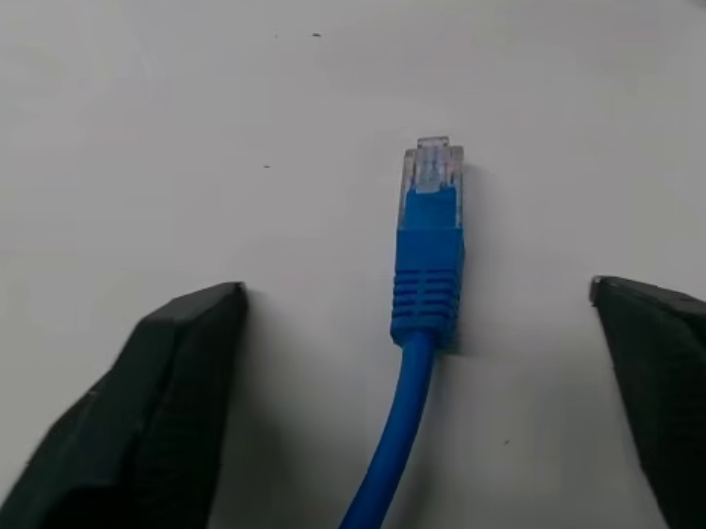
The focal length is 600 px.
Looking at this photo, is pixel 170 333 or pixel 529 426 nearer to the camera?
pixel 170 333

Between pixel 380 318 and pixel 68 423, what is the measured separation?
0.05 m

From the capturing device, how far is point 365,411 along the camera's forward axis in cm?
9.5

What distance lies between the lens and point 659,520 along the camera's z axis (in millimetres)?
85

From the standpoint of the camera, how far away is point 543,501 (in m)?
0.09

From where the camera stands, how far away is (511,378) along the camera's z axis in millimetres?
97

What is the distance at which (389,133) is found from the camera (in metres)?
0.13

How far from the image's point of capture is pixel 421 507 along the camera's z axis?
8.8 centimetres

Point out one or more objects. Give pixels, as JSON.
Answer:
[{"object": "cable", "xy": [427, 263]}]

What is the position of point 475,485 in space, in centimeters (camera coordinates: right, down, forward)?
(1.8, 3.3, 8.9)

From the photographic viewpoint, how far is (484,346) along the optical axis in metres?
0.10

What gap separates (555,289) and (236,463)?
0.06m

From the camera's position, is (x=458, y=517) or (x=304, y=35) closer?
(x=458, y=517)

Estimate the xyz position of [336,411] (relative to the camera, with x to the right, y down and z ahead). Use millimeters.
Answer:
(-3, 23, 95)

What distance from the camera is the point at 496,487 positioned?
89 millimetres

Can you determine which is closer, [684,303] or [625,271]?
[684,303]

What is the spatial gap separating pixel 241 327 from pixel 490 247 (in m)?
0.05

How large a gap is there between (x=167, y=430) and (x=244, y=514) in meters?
0.03
